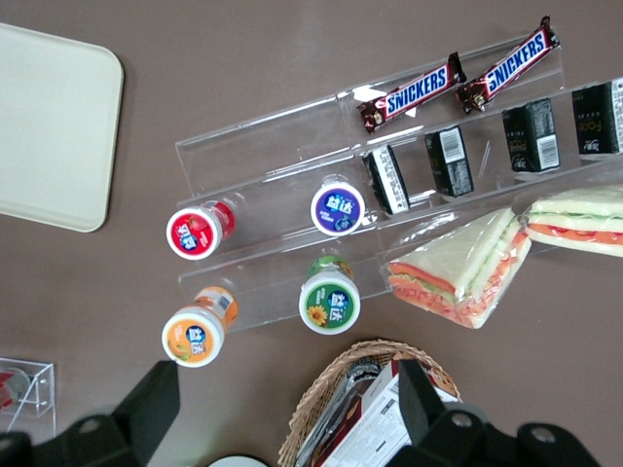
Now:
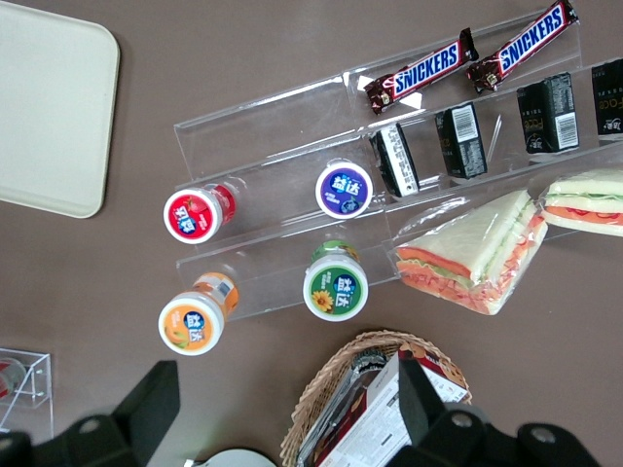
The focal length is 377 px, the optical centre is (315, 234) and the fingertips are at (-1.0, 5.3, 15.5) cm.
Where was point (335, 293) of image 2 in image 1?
[329, 308]
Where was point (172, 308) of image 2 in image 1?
[175, 323]
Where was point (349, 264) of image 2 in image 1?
[342, 280]
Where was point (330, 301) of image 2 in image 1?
[324, 315]
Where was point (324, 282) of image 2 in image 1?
[319, 298]
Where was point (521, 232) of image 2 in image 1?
[504, 249]
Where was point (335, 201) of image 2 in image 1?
[329, 220]
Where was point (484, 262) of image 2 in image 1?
[468, 279]
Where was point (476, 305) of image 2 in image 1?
[461, 319]
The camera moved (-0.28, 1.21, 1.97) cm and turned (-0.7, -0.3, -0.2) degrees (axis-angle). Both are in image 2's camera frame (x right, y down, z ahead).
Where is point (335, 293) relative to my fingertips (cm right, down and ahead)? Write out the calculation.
Same point in image 1: (329, 308)
Lens distortion: small
Without the rotation = (329, 308) rotated by (0.7, 0.3, 0.2) degrees = (331, 303)
Disparity in y = 303 - 293 = 10 px
Pixels from centre = 303 - 234 = 69 px
Depth = (focal length * move down - pixels from centre * move ahead) / disparity = (377 * 1.21 - 69 * 1.97) / 10 = (456.17 - 135.93) / 10 = 320.24 / 10 = 32.0 cm
Right of the camera = (x - centre x) * depth / focal length = (335 - 315) * 32.0 / 377 = 1.7 cm
Down from the camera = (y - centre y) * depth / focal length = (293 - 234) * 32.0 / 377 = 5.0 cm
From the fingertips = (right, down, depth) - fingertips = (1.7, 5.0, 32.0) - (-1.0, 5.3, 15.5) = (2.7, -0.3, 16.5) cm
Between the fingers? no
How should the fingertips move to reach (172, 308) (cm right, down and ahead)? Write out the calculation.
Same point in image 1: (175, 323)
Lens distortion: small, but the parallax is too slight for a reliable depth
Estimated depth ≈ 32.4 cm
Right of the camera ≈ -12.4 cm
Down from the camera ≈ 6.5 cm
From the fingertips = (right, down, depth) - fingertips = (-12.4, 6.5, 32.4) - (-1.0, 5.3, 15.5) = (-11.4, 1.2, 16.9) cm
Between the fingers? no
